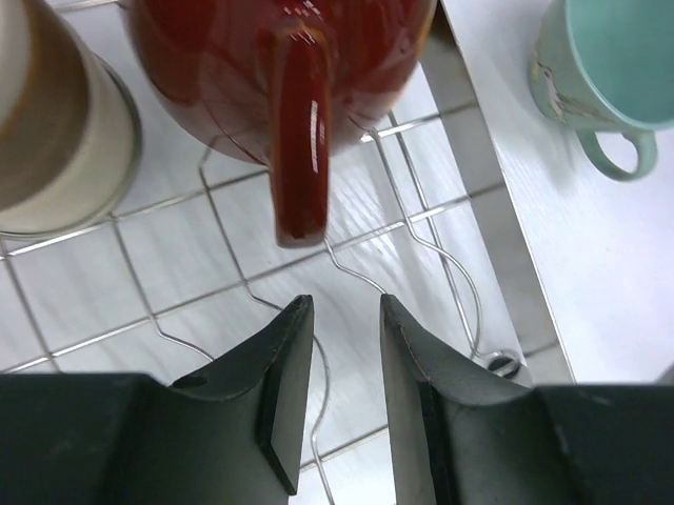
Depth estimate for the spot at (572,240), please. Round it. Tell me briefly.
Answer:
The spot at (572,240) appears at a camera distance of 26 cm.
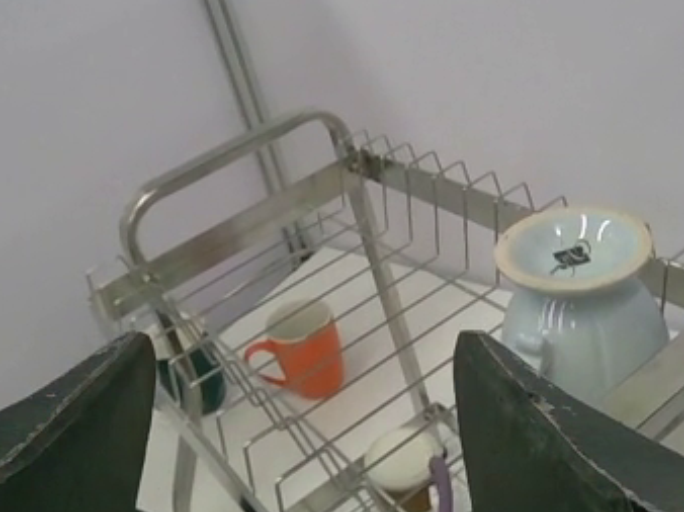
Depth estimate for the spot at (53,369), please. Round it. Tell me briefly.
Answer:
The spot at (53,369) appears at a camera distance of 101 cm.
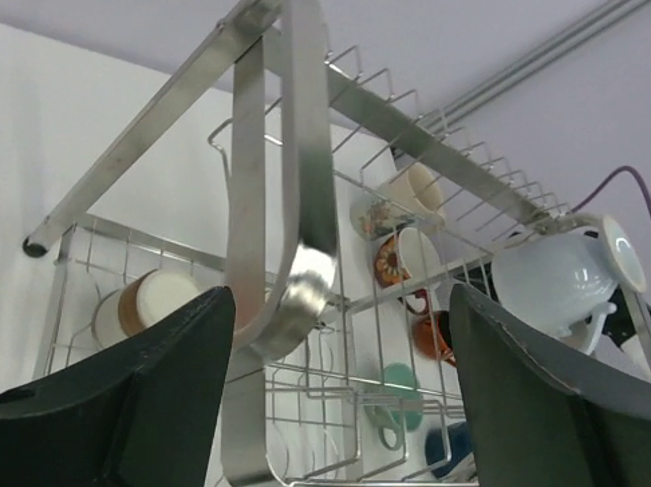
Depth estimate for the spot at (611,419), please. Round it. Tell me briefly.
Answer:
The spot at (611,419) appears at a camera distance of 6 cm.
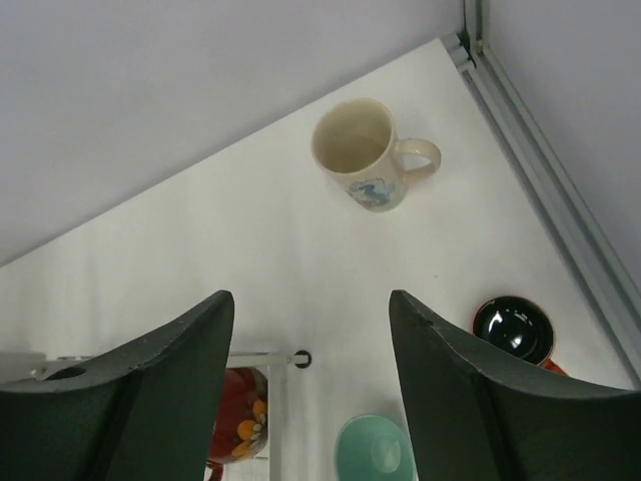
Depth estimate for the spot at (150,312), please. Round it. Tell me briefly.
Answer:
The spot at (150,312) appears at a camera distance of 64 cm.
